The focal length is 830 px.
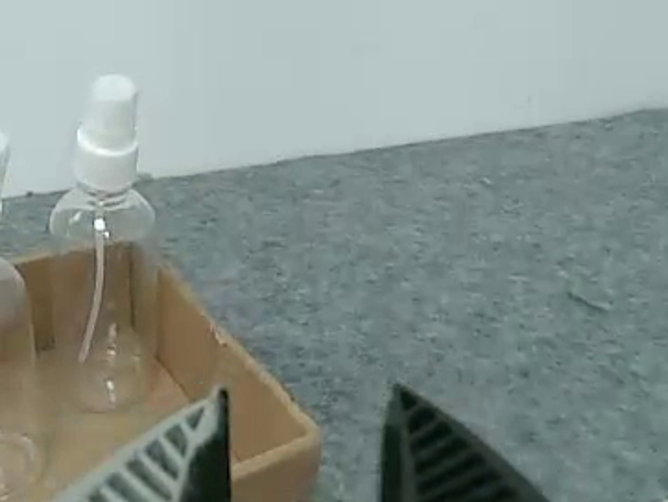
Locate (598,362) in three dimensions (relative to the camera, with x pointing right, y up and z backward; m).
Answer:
(0.162, -0.069, -0.513)

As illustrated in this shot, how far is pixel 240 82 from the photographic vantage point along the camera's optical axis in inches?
24.40

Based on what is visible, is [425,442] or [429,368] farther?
[429,368]

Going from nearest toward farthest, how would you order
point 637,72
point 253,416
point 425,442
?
point 425,442 → point 253,416 → point 637,72

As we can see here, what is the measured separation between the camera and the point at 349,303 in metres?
0.54

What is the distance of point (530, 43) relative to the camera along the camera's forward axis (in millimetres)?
731

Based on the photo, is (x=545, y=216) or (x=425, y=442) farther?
(x=545, y=216)

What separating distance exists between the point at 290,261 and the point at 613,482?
248 mm

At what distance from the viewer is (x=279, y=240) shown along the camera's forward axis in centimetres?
58.7

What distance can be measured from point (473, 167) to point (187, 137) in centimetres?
23.8

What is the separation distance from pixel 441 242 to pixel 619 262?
0.422ft

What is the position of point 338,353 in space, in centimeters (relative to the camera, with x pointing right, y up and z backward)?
(0.3, -6.2, -50.4)

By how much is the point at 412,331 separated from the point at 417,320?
0.041 ft

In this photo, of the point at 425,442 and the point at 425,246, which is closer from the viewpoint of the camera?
the point at 425,442

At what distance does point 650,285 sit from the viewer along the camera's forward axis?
0.58 meters

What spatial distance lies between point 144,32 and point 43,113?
8.8 centimetres

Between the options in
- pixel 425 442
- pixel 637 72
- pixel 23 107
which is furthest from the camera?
pixel 637 72

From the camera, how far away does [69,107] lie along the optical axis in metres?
0.57

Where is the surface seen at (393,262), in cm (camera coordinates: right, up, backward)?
(4.2, -0.8, -57.8)

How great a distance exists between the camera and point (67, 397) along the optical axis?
44.4 centimetres

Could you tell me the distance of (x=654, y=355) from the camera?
1.716 ft

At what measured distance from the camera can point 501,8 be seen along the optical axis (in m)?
0.70

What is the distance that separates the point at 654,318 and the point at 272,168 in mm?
301
